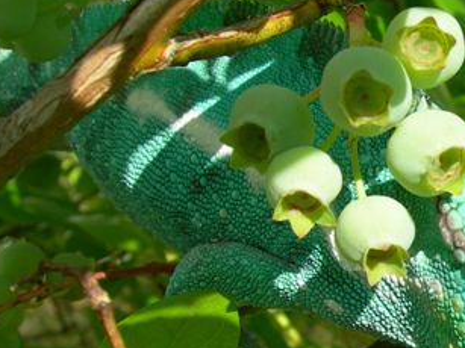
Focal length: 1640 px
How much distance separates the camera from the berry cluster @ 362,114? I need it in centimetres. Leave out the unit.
17.3
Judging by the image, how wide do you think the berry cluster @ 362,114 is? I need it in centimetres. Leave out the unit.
2.8
